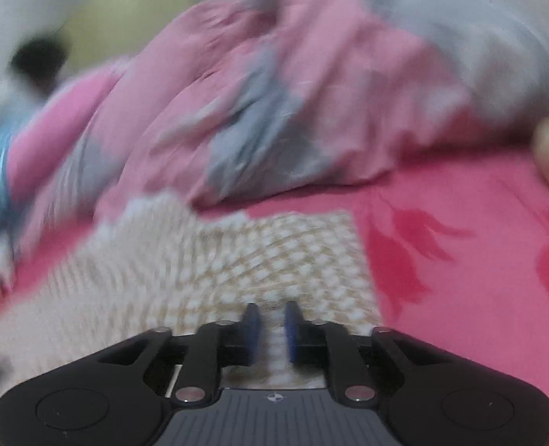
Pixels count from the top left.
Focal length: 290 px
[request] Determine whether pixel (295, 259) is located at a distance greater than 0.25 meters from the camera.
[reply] no
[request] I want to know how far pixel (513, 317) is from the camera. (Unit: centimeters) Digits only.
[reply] 11.7
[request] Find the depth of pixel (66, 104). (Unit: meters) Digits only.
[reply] 0.457
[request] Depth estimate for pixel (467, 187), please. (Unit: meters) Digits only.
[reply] 0.228
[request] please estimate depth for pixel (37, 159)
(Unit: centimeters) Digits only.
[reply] 41.9
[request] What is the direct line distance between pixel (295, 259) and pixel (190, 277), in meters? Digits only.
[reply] 0.075
